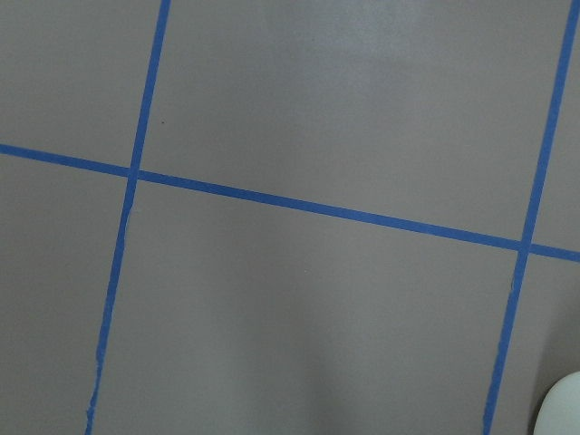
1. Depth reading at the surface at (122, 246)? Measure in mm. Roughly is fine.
434 mm.
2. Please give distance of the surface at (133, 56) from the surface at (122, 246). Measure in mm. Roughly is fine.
195 mm.
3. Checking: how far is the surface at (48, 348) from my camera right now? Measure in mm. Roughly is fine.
441 mm.
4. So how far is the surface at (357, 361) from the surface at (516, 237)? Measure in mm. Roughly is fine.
200 mm.
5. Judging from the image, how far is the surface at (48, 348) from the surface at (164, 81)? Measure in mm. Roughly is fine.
306 mm.
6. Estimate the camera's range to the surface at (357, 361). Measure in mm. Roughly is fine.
425 mm.
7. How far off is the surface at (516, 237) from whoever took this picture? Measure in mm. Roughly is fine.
413 mm.
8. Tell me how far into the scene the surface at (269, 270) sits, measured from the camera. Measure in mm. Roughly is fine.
427 mm.
